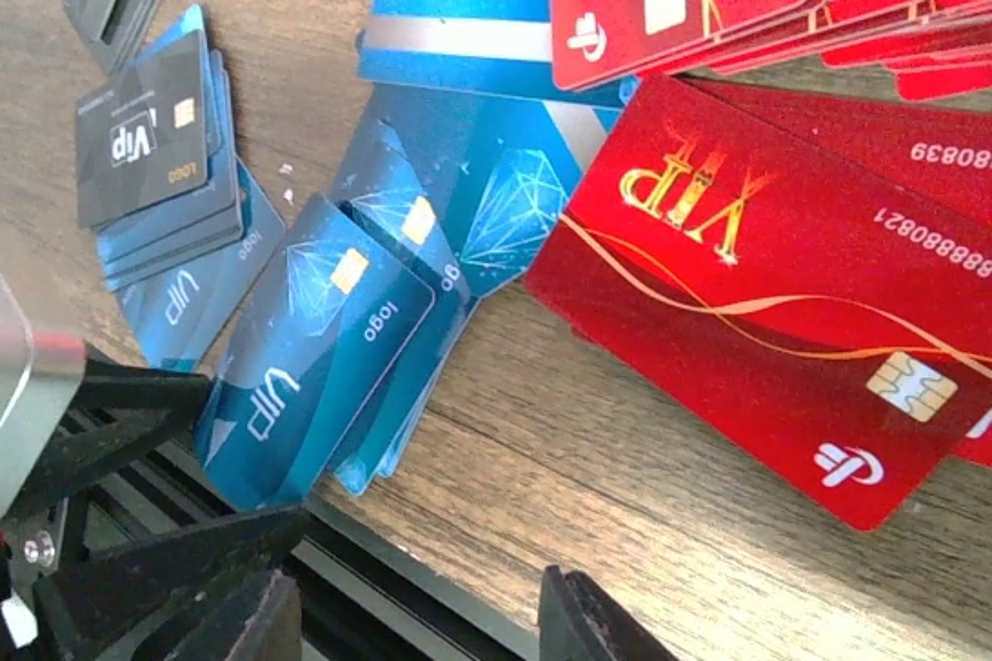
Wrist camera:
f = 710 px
Query: With the camera looking straight north, which compass direction, west or east, leads from the blue card at (x=335, y=309) toward the red card at (x=724, y=255)?
Result: east
Query: Dragging the red card at (x=724, y=255) to the left in the image: toward the centre or away from the centre?
Result: toward the centre
Query: Would shoving the blue card at (x=335, y=309) leftward bring it closer to the middle of the picture?
Result: no
